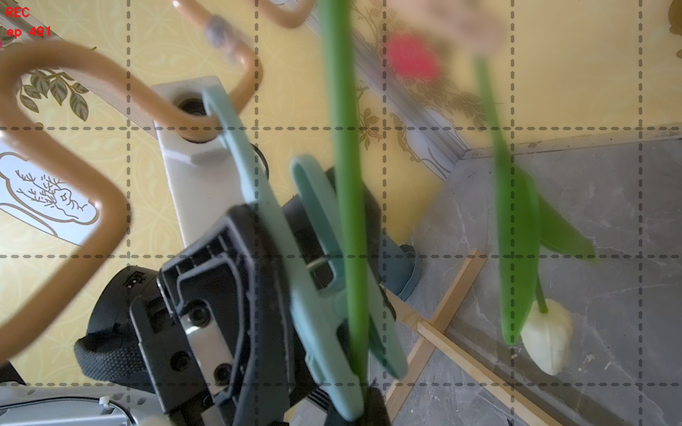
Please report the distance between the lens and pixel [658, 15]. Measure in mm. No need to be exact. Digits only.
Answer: 316
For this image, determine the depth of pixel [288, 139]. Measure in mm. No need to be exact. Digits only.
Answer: 688
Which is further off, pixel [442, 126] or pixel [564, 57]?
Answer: pixel [442, 126]
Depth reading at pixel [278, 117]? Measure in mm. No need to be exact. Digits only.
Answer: 678
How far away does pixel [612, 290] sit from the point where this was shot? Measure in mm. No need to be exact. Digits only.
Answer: 314
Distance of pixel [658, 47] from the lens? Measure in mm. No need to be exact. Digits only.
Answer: 337
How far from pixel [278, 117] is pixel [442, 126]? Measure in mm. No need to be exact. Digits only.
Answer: 365
